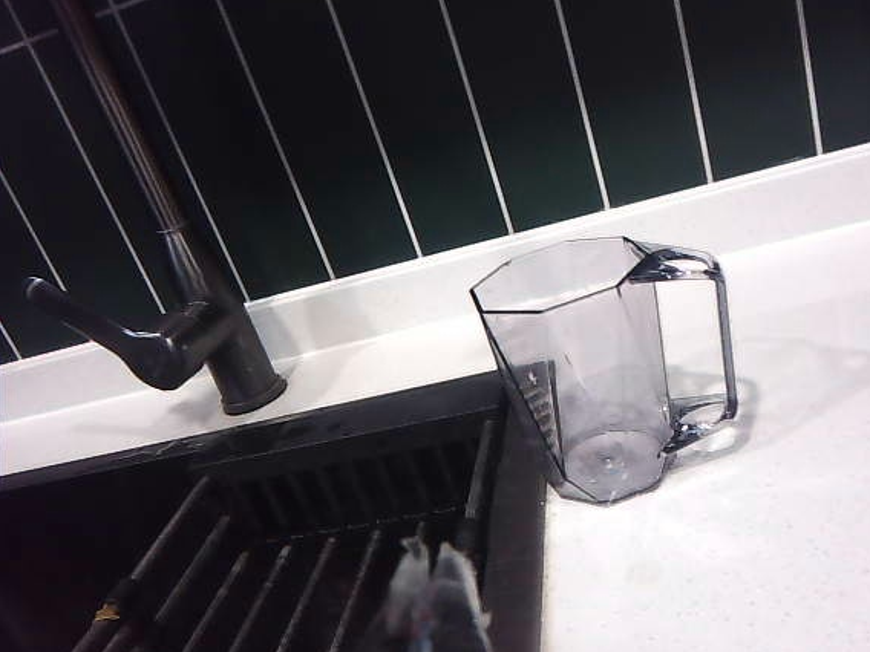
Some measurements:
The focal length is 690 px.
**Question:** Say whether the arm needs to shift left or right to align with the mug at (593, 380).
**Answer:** Confirmed: right.

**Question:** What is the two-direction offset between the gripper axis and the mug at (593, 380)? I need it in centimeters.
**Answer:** Shift 4.5 centimeters to the right and 9.4 centimeters down.

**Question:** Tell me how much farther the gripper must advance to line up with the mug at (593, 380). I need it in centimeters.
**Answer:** The mug at (593, 380) is 16.3 centimeters ahead.

